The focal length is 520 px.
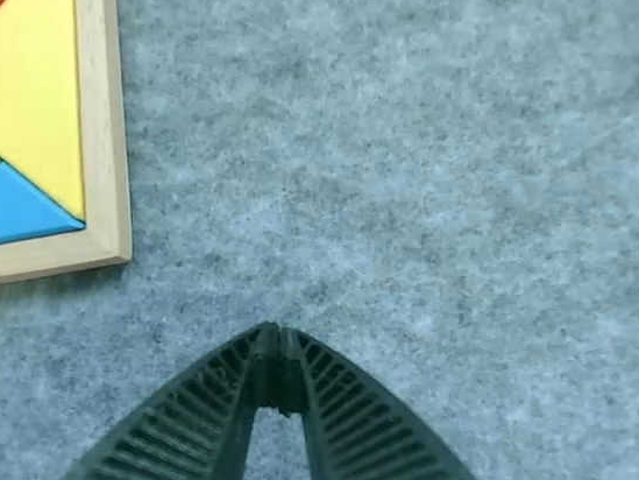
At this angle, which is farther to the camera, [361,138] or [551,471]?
[361,138]

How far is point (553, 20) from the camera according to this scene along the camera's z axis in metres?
0.148

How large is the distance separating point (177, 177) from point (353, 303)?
2.49 inches

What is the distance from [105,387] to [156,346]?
18 mm

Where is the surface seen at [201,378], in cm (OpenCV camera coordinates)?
(-2.4, 2.8, 10.5)

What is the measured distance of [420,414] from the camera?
13.3 cm

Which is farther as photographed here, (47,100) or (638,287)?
(47,100)

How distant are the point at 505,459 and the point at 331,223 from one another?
7.3 cm

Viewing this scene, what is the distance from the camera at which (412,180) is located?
145 mm

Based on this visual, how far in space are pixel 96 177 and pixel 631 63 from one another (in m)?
0.150

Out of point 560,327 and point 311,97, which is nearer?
point 560,327

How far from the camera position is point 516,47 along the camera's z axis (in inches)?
5.83

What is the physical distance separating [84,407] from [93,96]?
0.289ft

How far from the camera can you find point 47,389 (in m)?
0.146

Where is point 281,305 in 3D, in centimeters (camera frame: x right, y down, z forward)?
(-1.0, 1.8, 14.2)

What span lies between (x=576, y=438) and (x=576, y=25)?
10.9 centimetres

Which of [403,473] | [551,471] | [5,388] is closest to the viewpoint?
[403,473]

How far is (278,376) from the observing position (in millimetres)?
116

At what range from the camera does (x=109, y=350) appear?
0.479ft

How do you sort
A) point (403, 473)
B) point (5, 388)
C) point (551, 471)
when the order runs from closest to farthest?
point (403, 473) → point (551, 471) → point (5, 388)

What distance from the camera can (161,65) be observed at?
0.531 feet

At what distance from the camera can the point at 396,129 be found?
148mm

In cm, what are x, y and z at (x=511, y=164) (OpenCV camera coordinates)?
(5.2, -2.0, 14.2)
